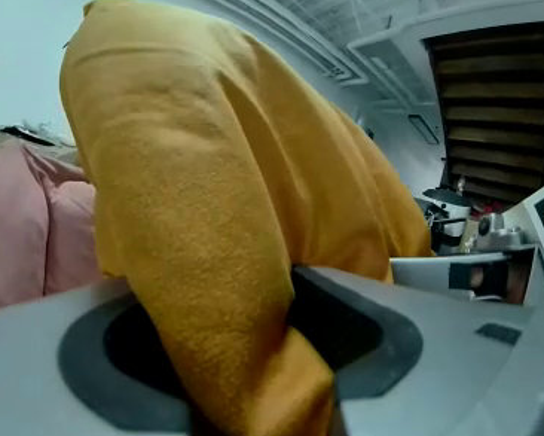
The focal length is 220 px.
farthest of point (x=48, y=31) and the orange pillow near (x=205, y=228) ... point (x=48, y=31)
closest to lens, point (x=326, y=67) or point (x=164, y=270) ... point (x=164, y=270)
measured depth of point (x=78, y=174) ... 33 centimeters
point (x=57, y=253) range from camera ... 29 centimeters
deeper of point (x=309, y=0) and point (x=146, y=156) ... point (x=309, y=0)
